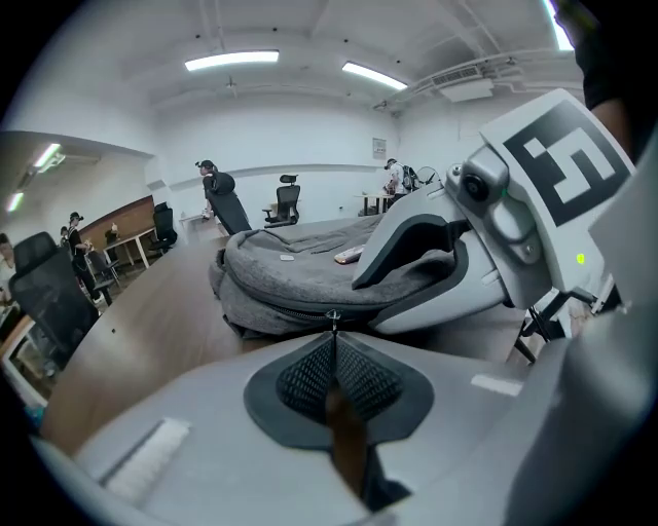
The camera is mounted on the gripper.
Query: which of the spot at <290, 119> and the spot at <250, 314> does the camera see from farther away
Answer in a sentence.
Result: Of the spot at <290, 119> and the spot at <250, 314>, the more remote from the camera is the spot at <290, 119>.
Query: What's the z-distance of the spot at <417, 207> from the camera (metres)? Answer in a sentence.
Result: From where the picture was taken, the spot at <417, 207> is about 0.10 m away.
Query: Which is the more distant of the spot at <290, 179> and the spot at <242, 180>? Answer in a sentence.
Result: Depth comparison of the spot at <290, 179> and the spot at <242, 180>: the farther is the spot at <242, 180>.
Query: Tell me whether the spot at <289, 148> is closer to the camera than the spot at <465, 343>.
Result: no
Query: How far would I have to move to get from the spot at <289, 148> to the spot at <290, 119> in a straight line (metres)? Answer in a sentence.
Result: The vector from the spot at <289, 148> to the spot at <290, 119> has a length of 0.61 m.
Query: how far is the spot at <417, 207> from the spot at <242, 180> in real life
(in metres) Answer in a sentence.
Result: As the crow flies, the spot at <242, 180> to the spot at <417, 207> is 3.50 m.
